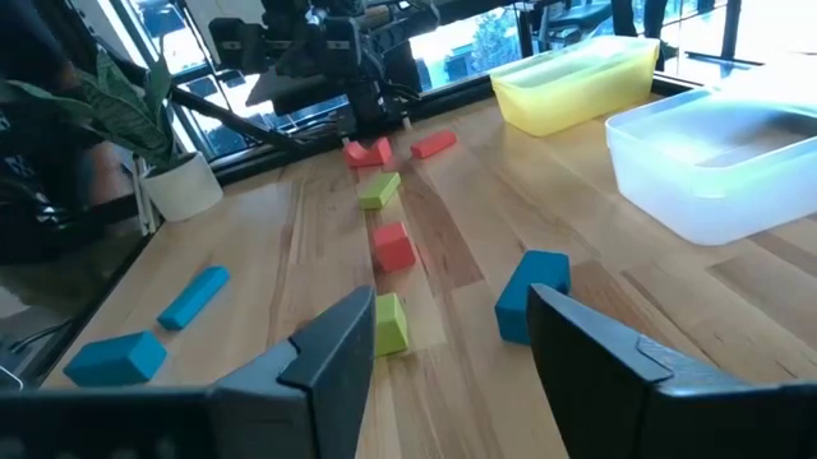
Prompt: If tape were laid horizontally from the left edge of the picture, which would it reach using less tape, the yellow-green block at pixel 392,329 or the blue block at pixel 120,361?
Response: The blue block.

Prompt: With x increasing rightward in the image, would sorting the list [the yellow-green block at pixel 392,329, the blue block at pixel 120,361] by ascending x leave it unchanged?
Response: No.

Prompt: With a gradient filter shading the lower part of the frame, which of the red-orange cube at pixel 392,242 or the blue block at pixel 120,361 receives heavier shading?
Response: The blue block.

